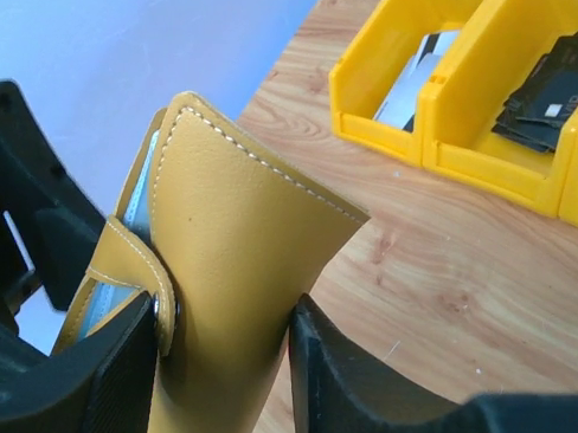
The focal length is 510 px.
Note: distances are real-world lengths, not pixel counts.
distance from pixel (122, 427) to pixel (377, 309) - 38 cm.
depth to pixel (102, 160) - 65 cm.
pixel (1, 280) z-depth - 20 cm.
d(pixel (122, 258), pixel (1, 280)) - 11 cm.
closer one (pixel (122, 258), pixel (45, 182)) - Pixel (122, 258).
